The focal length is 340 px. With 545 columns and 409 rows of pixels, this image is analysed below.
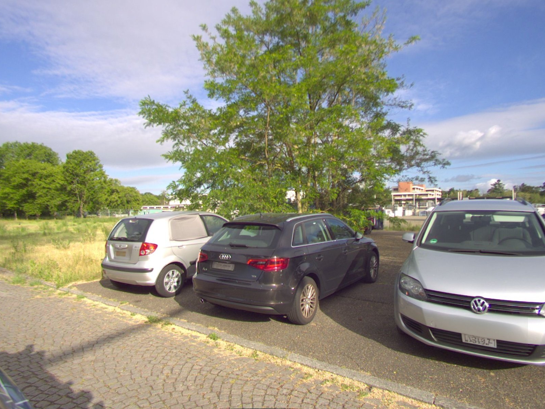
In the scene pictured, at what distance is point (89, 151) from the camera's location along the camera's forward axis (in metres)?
55.7

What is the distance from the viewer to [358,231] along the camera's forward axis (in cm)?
616

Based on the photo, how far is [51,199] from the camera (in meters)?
58.9

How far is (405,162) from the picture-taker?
48.4 ft

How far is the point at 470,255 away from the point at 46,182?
70839mm

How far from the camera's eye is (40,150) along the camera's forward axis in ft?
254

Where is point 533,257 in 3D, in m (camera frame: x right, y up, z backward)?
(2.59, -0.51, -3.46)

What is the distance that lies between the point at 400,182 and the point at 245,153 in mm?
6515

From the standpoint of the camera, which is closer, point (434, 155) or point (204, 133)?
point (204, 133)

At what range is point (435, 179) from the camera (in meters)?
15.0

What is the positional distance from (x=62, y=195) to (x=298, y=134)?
180ft

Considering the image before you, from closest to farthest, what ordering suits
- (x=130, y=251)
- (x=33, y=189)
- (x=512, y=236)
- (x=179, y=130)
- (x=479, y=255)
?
(x=479, y=255)
(x=512, y=236)
(x=130, y=251)
(x=179, y=130)
(x=33, y=189)

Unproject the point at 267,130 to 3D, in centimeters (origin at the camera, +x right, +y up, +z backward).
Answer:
(-17, 230, -1088)

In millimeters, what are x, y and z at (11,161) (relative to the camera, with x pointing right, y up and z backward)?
(-57145, 9224, -72916)

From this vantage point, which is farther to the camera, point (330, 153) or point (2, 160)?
point (2, 160)

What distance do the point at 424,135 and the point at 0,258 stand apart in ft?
45.2

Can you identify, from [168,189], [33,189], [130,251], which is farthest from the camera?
[33,189]

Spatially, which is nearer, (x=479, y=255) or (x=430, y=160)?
(x=479, y=255)

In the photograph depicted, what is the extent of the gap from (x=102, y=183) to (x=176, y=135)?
173 feet

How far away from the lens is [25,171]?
60.3 m

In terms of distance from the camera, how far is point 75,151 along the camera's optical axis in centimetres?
5416

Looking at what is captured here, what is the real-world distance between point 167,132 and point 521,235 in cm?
964

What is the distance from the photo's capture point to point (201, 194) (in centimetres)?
1120
